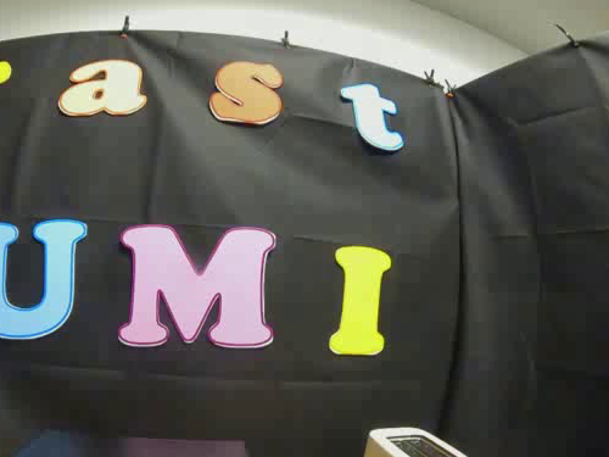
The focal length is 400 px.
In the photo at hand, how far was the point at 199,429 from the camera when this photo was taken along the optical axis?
77.3cm

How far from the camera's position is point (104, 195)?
860 mm

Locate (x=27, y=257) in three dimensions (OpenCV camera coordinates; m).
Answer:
(-0.623, 0.042, 0.755)

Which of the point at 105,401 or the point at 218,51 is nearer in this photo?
the point at 105,401

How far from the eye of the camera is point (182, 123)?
38.51 inches

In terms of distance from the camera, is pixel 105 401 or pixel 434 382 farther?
pixel 434 382

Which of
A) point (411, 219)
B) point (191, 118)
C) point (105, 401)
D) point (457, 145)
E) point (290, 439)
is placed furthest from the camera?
point (457, 145)

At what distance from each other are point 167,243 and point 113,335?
0.273 meters

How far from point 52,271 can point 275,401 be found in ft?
2.086

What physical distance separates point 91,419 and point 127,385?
5.09 inches

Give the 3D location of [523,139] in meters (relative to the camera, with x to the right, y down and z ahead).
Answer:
(0.700, -0.370, 1.104)

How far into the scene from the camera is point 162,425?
0.747 m

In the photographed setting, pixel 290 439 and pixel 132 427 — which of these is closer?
pixel 132 427

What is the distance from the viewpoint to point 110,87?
0.944 metres

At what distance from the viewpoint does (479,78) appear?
1.289 metres

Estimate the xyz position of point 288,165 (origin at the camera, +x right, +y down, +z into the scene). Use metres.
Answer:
(-0.037, -0.195, 1.057)

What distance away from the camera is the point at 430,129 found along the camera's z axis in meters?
1.294

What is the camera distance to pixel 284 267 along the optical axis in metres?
0.962

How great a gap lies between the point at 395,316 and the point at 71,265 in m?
0.827

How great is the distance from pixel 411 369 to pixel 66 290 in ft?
3.008

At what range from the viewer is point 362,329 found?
98.8 centimetres

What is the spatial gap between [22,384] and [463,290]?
1216 mm

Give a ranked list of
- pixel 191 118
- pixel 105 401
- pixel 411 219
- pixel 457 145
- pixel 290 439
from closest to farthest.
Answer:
pixel 105 401, pixel 290 439, pixel 191 118, pixel 411 219, pixel 457 145
